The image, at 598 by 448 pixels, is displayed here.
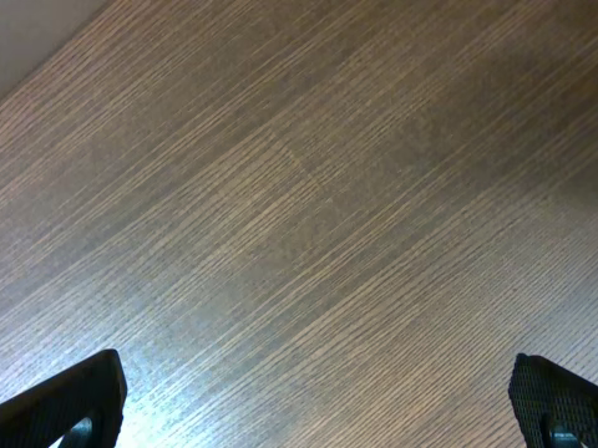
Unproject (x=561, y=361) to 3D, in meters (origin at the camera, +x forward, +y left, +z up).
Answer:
(0.229, -0.156, -0.082)

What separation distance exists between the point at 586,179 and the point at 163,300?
0.273m

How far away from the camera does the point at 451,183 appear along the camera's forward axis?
0.797ft

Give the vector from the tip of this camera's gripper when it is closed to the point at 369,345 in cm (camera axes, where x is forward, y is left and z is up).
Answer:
(15.0, -3.7, -4.0)

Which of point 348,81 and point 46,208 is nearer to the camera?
point 348,81

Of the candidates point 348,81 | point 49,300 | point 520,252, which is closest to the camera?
point 520,252

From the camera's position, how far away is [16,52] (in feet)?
0.883

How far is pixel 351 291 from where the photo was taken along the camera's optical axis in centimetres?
24.8

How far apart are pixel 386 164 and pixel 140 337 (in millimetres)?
192

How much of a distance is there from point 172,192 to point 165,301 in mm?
71

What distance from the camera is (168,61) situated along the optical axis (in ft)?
0.899

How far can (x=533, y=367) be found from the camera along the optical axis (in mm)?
83

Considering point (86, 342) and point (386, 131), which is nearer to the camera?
point (386, 131)

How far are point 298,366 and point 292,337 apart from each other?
18mm

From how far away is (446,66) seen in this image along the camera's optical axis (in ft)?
0.813

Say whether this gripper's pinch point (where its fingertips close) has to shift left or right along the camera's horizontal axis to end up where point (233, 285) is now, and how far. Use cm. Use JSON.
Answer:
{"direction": "left", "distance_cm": 4.7}

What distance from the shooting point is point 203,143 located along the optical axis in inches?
10.51

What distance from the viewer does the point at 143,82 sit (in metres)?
0.276

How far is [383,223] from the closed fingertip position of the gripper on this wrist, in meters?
0.163

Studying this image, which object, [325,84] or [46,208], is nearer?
[325,84]

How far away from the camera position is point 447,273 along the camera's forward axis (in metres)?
0.241

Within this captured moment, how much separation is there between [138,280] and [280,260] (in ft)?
0.307

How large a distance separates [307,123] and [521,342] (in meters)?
0.188

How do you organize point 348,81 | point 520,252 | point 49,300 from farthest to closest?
1. point 49,300
2. point 348,81
3. point 520,252

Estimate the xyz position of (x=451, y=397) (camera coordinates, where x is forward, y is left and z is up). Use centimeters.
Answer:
(23.6, -9.2, -10.5)

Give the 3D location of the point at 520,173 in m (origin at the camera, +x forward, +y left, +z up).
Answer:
(0.238, -0.136, 0.031)

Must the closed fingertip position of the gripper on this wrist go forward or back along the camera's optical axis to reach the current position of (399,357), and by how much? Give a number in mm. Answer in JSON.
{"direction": "forward", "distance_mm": 147}
